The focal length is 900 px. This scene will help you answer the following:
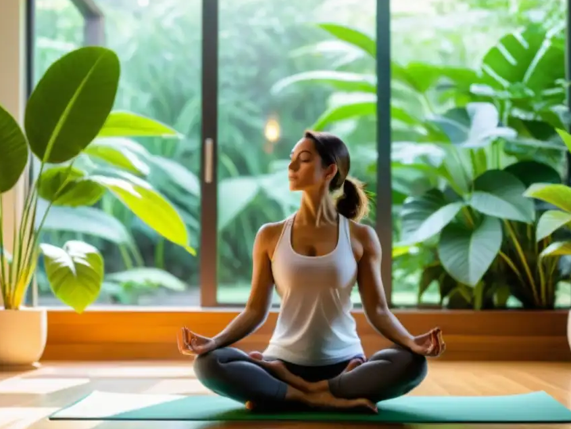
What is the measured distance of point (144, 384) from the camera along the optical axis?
3.69m

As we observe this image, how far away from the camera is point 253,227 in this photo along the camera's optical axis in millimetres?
5051

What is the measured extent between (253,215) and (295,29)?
108cm

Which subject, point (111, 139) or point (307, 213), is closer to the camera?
point (307, 213)

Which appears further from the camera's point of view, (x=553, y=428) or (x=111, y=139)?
(x=111, y=139)

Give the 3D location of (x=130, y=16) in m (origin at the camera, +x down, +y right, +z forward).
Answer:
(-1.12, -0.88, 5.10)

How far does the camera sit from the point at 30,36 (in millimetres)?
5057

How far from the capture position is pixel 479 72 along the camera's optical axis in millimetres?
5082

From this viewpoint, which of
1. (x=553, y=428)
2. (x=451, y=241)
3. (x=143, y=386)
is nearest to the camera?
(x=553, y=428)

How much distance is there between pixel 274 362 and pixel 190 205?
2376 millimetres

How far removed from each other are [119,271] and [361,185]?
235cm

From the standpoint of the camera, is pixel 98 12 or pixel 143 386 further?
pixel 98 12

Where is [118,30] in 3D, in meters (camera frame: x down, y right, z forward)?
(-1.04, -0.94, 5.10)

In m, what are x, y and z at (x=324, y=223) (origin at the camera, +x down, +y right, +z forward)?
(0.03, 0.13, 2.94)

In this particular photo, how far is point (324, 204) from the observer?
2948mm

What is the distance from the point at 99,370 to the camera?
164 inches

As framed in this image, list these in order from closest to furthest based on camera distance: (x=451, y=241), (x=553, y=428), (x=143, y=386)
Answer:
(x=553, y=428) → (x=143, y=386) → (x=451, y=241)

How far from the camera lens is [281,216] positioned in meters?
5.05

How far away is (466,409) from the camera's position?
9.80 ft

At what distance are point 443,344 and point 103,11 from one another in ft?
11.0

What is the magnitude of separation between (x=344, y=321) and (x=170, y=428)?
2.05 ft

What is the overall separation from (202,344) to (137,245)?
245 centimetres

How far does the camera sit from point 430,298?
4997 millimetres
